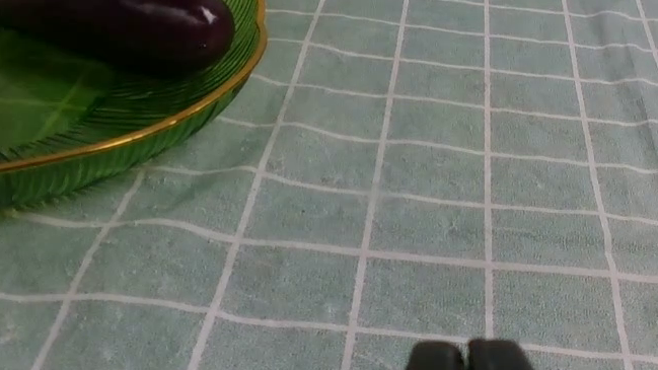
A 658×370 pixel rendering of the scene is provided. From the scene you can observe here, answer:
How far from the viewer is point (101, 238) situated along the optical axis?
13.88 inches

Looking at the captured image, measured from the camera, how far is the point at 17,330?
0.315 metres

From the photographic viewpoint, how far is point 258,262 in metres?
0.346

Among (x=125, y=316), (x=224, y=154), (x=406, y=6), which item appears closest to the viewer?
(x=125, y=316)

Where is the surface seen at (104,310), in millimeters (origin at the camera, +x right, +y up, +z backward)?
(-75, -42, -323)

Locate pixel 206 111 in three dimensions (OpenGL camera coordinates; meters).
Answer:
(-0.048, 0.029, -0.369)

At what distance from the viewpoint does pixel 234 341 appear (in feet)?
1.029

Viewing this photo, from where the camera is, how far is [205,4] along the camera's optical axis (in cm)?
41.8

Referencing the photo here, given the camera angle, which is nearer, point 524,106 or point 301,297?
point 301,297

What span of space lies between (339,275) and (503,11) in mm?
249

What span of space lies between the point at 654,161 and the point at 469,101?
93 mm

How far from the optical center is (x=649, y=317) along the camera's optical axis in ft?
1.071

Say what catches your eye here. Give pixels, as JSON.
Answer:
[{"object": "green plate", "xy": [174, 102]}]

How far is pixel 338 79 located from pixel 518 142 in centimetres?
9.8

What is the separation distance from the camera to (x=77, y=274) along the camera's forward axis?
33.7 centimetres

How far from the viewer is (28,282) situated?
13.16 inches

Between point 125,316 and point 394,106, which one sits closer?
point 125,316

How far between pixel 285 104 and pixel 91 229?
117mm
